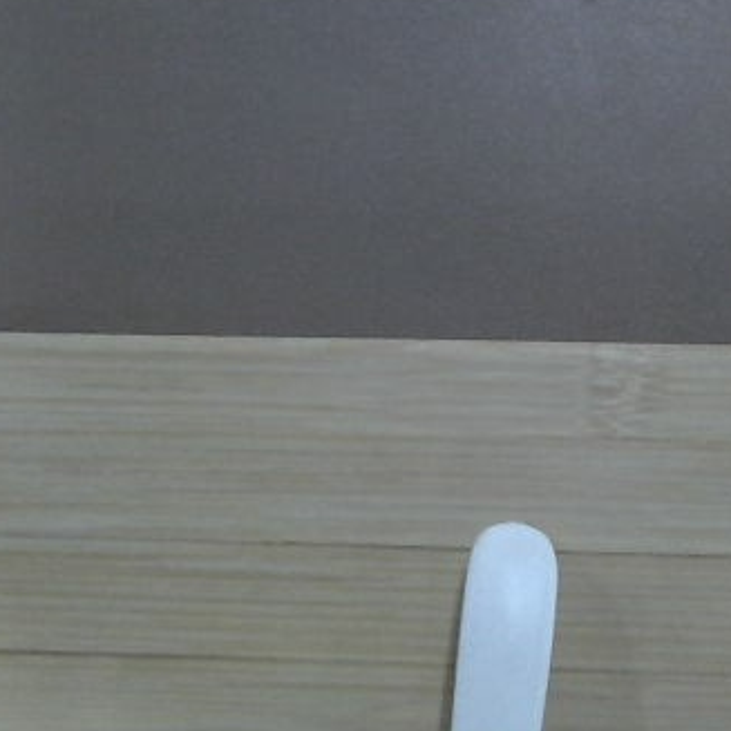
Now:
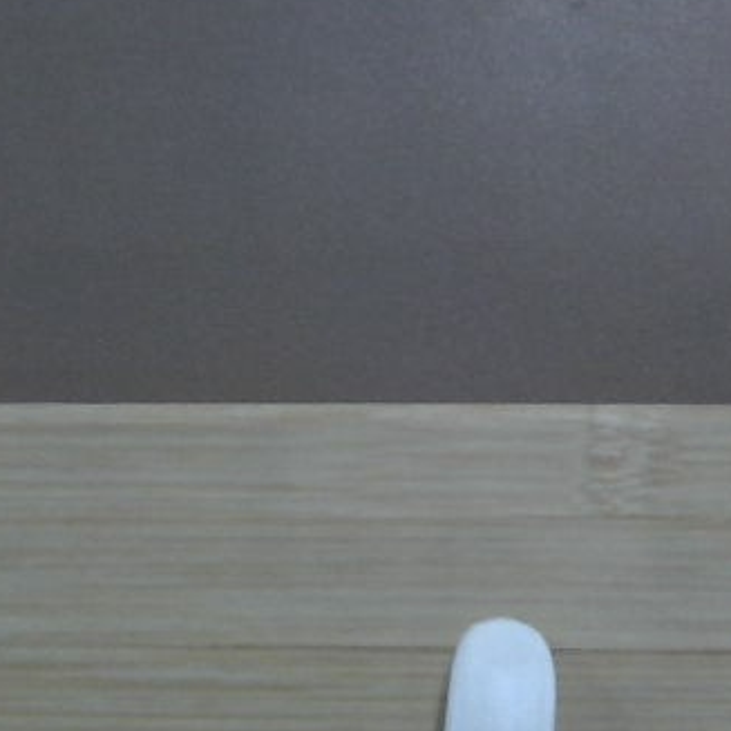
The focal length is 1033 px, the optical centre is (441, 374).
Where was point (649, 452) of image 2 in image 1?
[643, 383]
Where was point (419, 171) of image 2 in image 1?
[447, 142]
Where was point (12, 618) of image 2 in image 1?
[93, 515]
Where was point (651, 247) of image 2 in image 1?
[650, 211]
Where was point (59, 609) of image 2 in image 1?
[133, 508]
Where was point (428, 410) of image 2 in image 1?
[452, 344]
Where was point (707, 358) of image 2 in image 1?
[698, 309]
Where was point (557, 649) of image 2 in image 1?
[560, 550]
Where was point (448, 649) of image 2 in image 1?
[466, 548]
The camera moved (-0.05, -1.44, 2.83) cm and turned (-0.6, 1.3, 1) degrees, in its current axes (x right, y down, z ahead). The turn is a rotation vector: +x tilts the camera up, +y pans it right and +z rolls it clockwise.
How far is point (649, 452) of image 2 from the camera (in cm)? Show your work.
Match in image 1: (643, 383)
Lens distortion: small
With the camera's turn undone = (643, 383) rotated by (0.6, -1.3, -1) degrees = (619, 369)
Disparity in y = 369 - 452 = -83 px
Pixels from centre = 369 - 374 = -5 px
Depth = (focal length · move down - pixels from centre · move ahead) / disparity = (1033 · (-1.44) - (-5) · 2.83) / (-83) = (-1487.52 - (-14.15)) / (-83) = -1473.37 / (-83) = 17.8 cm
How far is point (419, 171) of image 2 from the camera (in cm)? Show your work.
Match in image 1: (447, 142)
Lens distortion: small
With the camera's turn undone = (447, 142) rotated by (0.6, -1.3, -1) degrees = (419, 131)
Disparity in y = 131 - 171 = -40 px
Pixels from centre = 131 - 374 = -243 px
Depth = (focal length · move down - pixels from centre · move ahead) / disparity = (1033 · (-1.44) - (-243) · 2.83) / (-40) = (-1487.52 - (-687.69)) / (-40) = -799.83 / (-40) = 20.0 cm
